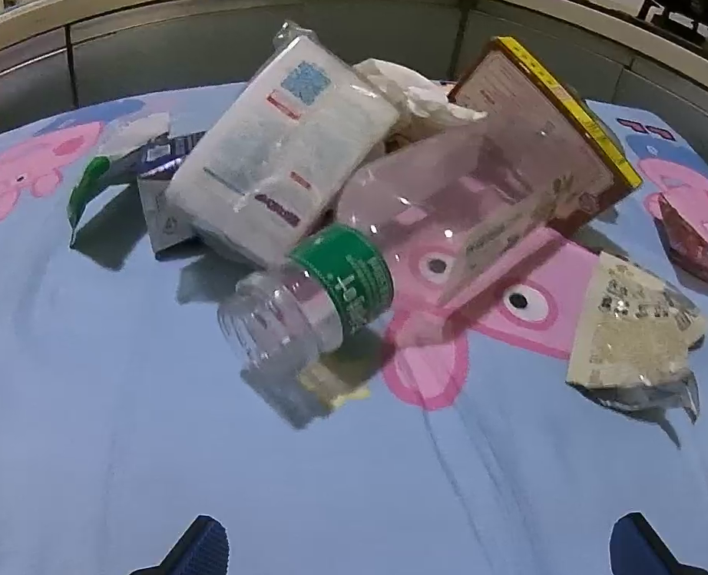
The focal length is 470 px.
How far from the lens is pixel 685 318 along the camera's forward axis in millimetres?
209

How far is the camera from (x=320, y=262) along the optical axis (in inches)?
6.35

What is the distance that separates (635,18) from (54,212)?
3.253 ft

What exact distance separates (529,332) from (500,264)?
0.05 m

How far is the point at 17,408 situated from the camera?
16.6 centimetres

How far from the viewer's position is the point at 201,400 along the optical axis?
6.89 inches

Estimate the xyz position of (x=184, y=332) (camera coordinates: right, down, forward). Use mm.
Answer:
(-75, 17, 198)

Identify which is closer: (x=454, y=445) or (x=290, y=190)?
(x=454, y=445)

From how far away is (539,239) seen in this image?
26.2 centimetres

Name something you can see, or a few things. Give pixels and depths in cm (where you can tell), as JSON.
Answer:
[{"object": "clear plastic bottle", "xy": [394, 233]}, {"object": "pale printed wrapper", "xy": [634, 333], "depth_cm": 19.4}, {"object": "white tissue pack", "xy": [286, 163], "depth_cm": 18.9}, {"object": "tabletop", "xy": [424, 471], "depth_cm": 15.9}, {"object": "small red packet", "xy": [693, 246], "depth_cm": 24.2}, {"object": "yellow-edged box", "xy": [547, 133], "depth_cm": 24.2}]

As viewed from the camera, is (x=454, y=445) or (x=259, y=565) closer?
(x=259, y=565)

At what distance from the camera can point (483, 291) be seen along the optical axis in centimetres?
22.5

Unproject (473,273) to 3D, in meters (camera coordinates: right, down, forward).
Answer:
(0.051, -0.007, 0.199)

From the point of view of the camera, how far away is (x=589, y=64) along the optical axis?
2.250ft

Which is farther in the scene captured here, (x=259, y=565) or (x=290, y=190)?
(x=290, y=190)

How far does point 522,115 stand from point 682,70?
54.3 cm

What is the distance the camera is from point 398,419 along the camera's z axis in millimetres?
173

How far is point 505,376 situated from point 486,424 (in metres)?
0.03
